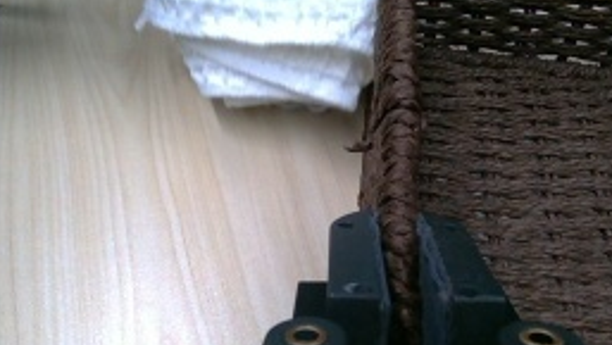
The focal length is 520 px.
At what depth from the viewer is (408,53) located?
0.157 m

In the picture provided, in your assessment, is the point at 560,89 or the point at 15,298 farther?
the point at 560,89

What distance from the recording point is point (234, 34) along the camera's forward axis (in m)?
0.230

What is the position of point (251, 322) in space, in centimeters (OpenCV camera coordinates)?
(-2.2, 6.1, 20.9)

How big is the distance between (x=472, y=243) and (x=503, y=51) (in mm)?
231

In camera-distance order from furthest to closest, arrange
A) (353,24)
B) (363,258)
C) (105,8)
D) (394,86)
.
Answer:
(105,8) → (353,24) → (394,86) → (363,258)

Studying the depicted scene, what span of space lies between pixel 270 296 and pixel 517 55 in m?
0.193

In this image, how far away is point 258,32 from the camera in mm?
225

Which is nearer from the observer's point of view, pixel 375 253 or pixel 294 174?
pixel 375 253

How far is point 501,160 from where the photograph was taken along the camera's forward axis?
243 mm

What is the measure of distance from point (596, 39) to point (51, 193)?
29.2 cm

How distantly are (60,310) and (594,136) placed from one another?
26.2cm

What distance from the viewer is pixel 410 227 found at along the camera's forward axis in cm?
10.3

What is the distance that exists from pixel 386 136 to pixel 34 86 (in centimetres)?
24.3

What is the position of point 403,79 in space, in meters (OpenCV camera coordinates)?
(0.027, -0.025, 0.144)

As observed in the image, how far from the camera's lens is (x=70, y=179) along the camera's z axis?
258 mm

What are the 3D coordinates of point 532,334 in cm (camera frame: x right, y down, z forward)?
(3.0, 2.1, 6.5)

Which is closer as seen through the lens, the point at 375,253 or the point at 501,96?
the point at 375,253

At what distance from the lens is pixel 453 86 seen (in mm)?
273

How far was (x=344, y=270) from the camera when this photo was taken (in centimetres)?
8.1

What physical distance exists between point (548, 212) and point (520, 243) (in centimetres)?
2.5

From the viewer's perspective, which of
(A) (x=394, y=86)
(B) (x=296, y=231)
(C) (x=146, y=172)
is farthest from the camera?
(C) (x=146, y=172)

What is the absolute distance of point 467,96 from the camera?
26.9 centimetres
